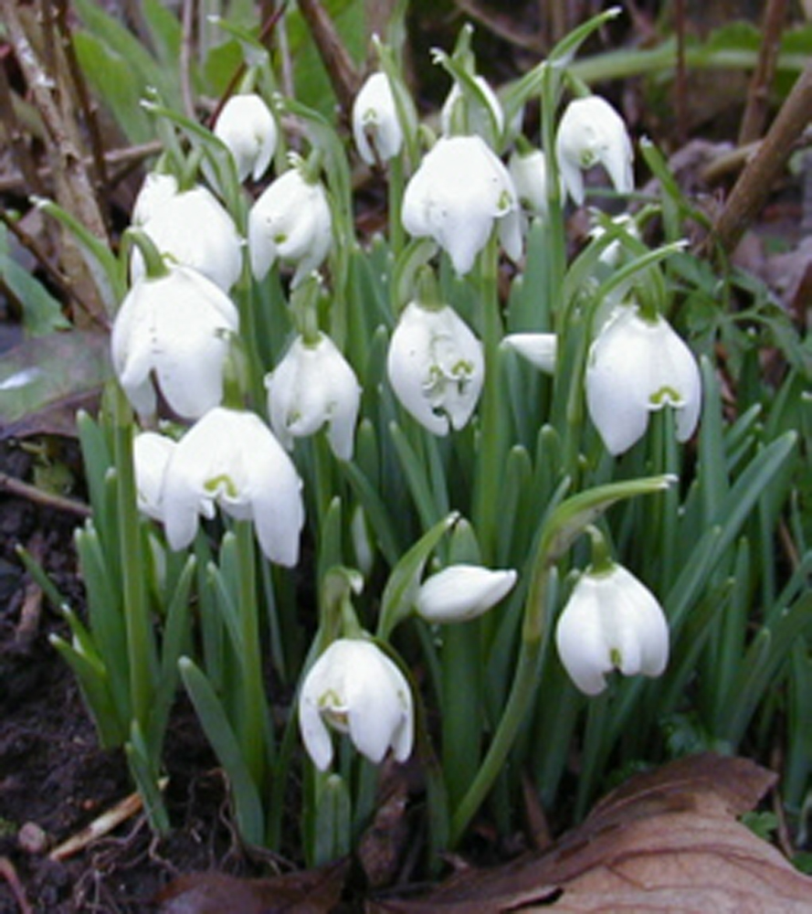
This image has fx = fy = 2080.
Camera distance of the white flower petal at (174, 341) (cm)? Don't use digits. thirty-five centimetres
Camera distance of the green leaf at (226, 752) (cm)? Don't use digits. forty-one centimetres
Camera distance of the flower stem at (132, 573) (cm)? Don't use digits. forty centimetres
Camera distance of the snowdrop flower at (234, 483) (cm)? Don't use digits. thirty-five centimetres
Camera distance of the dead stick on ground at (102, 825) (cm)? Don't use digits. forty-five centimetres
